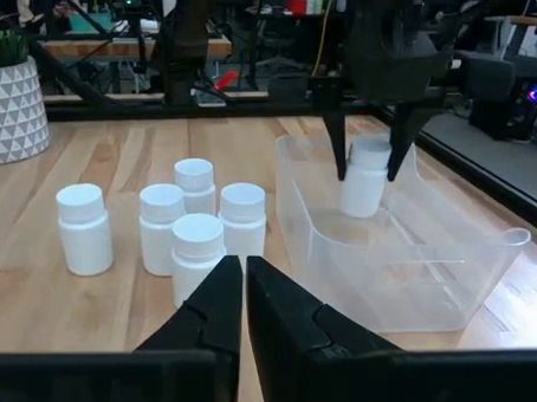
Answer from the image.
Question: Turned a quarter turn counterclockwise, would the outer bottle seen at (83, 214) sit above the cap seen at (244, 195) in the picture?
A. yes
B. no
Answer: B.

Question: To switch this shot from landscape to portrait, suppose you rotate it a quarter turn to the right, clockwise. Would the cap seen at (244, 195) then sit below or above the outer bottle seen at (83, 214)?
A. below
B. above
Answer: A.

